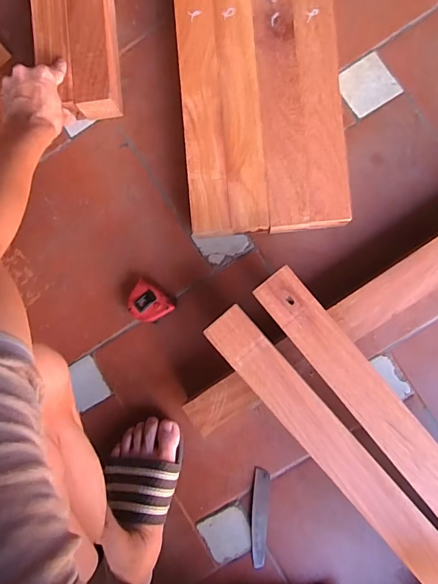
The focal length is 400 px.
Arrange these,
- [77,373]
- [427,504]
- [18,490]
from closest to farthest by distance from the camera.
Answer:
[18,490] → [427,504] → [77,373]

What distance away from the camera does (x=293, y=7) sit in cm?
55.5

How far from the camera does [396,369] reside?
58.1cm

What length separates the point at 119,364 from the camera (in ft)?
2.02

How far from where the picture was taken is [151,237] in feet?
2.04

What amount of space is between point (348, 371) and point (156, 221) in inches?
13.93

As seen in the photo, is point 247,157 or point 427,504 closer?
point 427,504

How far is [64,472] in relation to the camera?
324 millimetres

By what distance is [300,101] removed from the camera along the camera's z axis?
552mm

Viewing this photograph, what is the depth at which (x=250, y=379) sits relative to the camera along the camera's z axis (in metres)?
0.49

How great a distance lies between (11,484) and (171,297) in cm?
45.3

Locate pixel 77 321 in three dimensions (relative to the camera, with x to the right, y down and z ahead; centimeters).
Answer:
(-21.9, 4.6, 62.4)

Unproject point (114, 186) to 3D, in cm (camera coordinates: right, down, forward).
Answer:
(-16.3, -16.5, 62.7)

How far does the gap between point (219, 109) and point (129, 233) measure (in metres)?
0.22

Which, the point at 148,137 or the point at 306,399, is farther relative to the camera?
the point at 148,137

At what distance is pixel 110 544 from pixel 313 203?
486 millimetres

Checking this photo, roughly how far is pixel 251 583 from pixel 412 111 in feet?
2.39

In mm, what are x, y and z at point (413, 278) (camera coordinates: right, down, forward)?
(258, -18, 532)

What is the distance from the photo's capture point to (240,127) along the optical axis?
1.831ft

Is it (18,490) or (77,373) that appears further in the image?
(77,373)

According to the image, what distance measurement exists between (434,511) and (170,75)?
0.70 m

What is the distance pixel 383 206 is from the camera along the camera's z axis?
1.927 ft

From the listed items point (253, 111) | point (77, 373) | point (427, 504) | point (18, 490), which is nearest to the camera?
point (18, 490)
